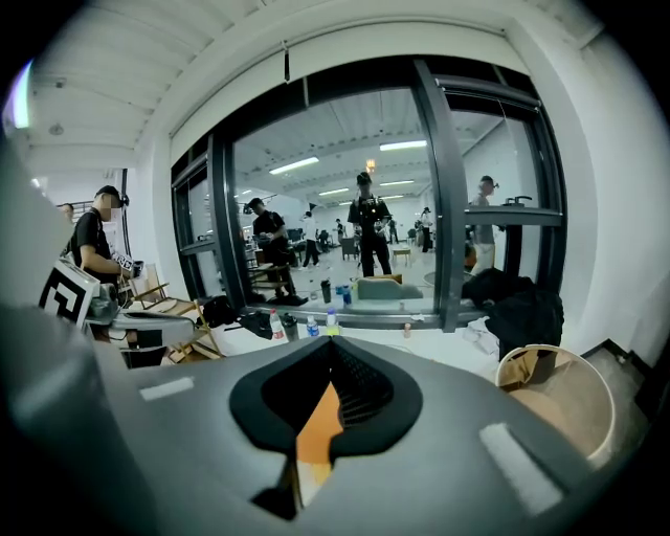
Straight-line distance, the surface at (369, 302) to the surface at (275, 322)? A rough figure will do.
About 77 cm apart.
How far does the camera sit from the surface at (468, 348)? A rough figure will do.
Depth: 64 cm.
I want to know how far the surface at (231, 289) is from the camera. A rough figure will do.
It's about 123 cm away.
